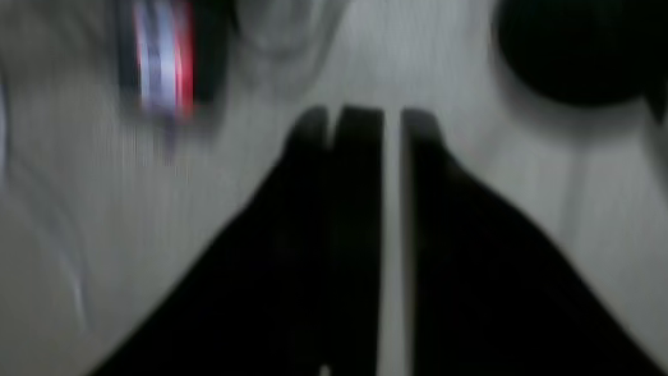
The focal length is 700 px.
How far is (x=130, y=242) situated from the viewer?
35.3cm

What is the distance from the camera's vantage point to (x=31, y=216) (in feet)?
1.154

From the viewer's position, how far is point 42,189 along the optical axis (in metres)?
0.343

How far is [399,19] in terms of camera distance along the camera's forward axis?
275 mm

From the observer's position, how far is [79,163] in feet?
1.090

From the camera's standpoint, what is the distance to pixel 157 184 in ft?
1.092

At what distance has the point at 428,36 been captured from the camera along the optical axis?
0.912 ft

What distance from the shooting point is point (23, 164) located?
0.336m

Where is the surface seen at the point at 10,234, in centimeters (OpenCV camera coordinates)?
(-16.0, 2.4, 35.9)

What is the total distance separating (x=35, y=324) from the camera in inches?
15.31
